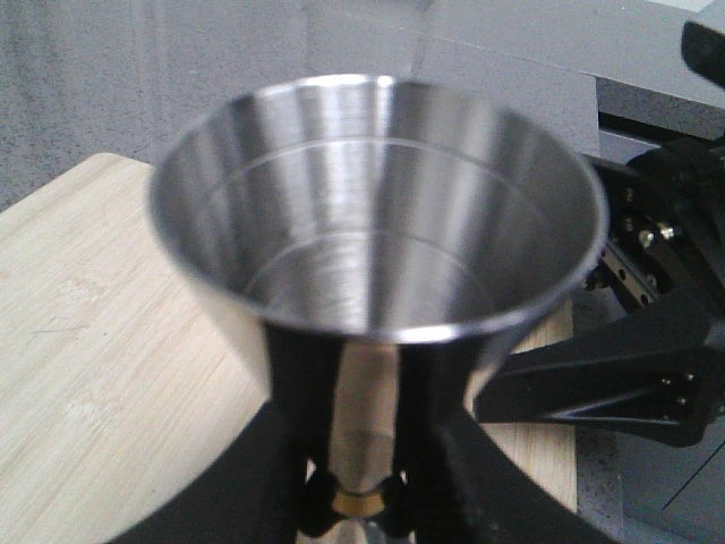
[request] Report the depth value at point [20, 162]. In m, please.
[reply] 0.340m
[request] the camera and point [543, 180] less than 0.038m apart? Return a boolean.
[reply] false
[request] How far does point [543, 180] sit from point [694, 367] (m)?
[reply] 0.117m
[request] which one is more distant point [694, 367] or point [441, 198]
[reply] point [694, 367]
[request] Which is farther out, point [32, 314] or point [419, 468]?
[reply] point [32, 314]
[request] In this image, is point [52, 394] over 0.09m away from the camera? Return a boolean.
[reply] true
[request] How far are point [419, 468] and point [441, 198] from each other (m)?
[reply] 0.046m
